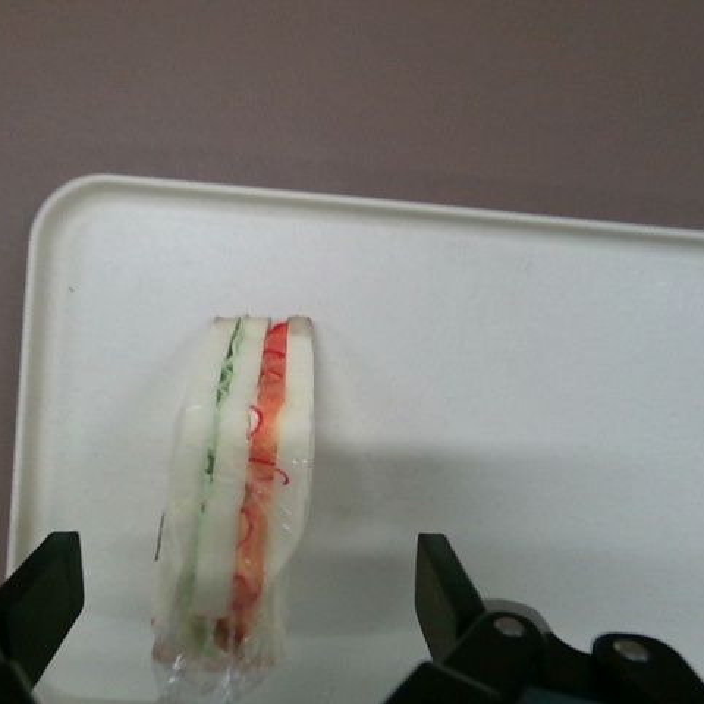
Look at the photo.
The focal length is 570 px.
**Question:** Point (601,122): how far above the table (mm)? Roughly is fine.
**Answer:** 0

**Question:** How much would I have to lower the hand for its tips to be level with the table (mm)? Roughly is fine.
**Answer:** 110

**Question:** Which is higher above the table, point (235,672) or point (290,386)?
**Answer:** point (235,672)

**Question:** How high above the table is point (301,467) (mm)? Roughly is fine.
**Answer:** 70

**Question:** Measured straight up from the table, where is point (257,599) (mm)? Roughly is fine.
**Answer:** 83

